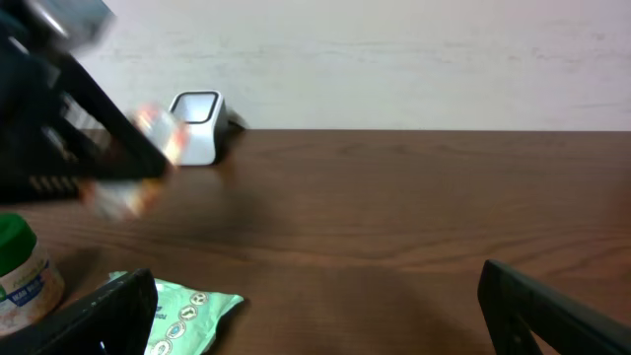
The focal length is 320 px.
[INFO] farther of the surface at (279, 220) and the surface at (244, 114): the surface at (244, 114)
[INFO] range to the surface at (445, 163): 48 centimetres
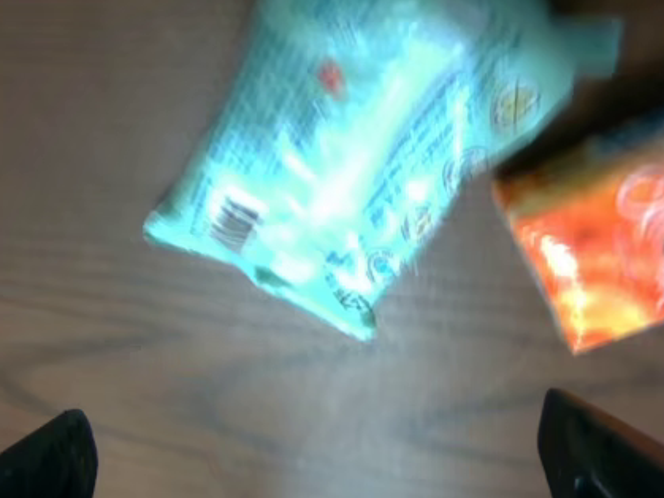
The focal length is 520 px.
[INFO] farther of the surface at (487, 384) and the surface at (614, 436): the surface at (487, 384)
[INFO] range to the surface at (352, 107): 12 centimetres
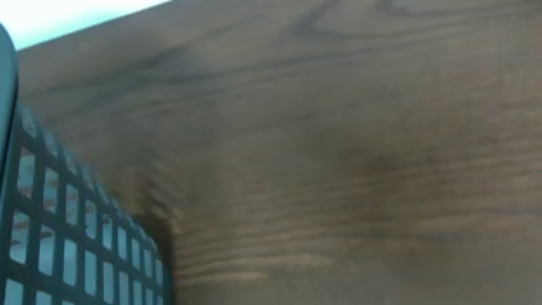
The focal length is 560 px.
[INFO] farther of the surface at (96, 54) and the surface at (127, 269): the surface at (96, 54)
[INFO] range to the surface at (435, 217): 47 centimetres
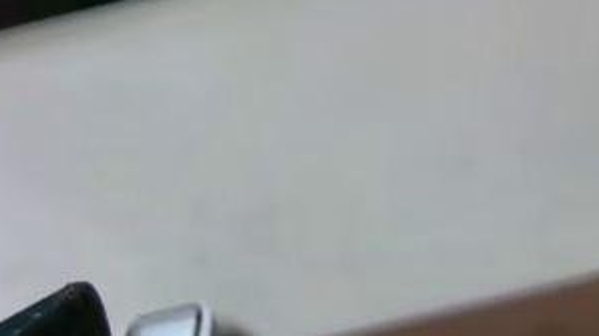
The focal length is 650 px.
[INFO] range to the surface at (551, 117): 60 centimetres
